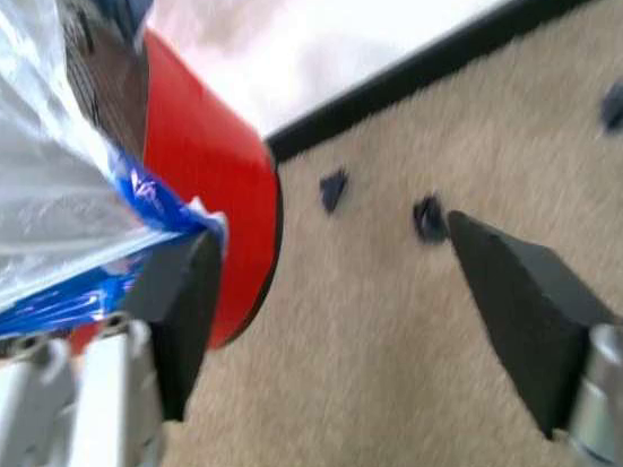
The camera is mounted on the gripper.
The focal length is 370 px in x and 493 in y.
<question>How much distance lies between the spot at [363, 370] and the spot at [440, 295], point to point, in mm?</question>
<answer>108 mm</answer>
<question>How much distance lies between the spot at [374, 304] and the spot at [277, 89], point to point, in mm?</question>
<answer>277 mm</answer>
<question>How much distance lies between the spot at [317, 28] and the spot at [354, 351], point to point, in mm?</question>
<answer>317 mm</answer>
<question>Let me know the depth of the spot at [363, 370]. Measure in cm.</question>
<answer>42.6 cm</answer>
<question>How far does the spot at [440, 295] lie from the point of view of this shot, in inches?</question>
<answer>16.4 in</answer>
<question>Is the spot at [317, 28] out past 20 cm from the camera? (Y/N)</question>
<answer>Y</answer>
